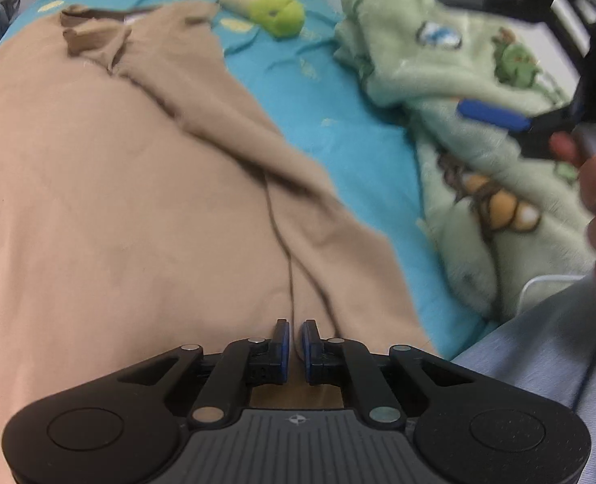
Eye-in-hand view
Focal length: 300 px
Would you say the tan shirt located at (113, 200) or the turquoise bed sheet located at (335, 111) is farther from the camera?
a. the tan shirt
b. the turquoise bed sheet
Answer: b. the turquoise bed sheet
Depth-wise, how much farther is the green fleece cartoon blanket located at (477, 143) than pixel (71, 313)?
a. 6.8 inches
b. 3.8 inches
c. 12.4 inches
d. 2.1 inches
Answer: a. 6.8 inches
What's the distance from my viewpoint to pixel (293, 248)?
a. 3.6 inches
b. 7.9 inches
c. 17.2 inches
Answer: b. 7.9 inches
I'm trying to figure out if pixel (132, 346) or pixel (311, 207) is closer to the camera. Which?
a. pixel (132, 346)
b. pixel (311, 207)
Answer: a. pixel (132, 346)
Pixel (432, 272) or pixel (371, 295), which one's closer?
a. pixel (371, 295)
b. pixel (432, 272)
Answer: a. pixel (371, 295)
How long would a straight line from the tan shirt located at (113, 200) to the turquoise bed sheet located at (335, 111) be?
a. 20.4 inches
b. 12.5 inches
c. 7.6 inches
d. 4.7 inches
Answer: b. 12.5 inches
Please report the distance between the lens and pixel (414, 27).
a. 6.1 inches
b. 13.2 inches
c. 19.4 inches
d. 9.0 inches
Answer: b. 13.2 inches
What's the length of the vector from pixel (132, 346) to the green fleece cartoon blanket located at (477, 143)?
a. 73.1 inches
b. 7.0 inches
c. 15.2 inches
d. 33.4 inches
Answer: c. 15.2 inches
